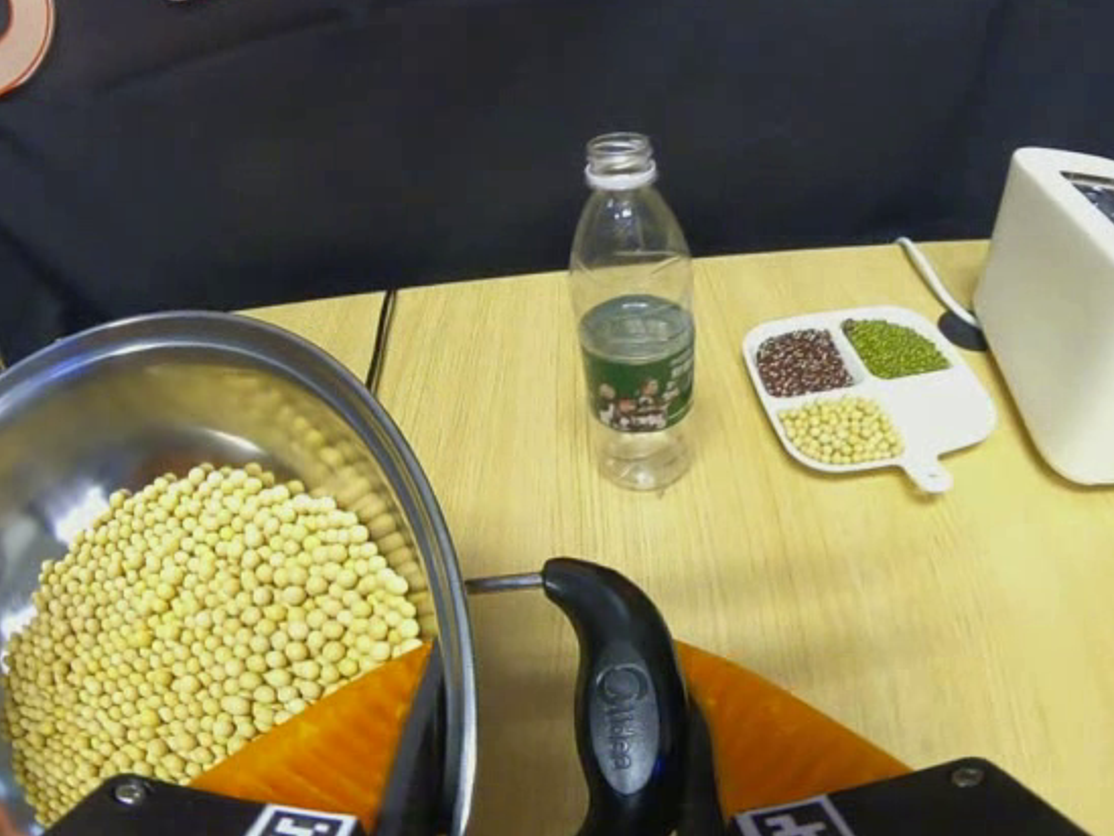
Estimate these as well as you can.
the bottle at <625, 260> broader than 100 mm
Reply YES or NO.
NO

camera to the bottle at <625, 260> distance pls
Looks like 28.4 cm.

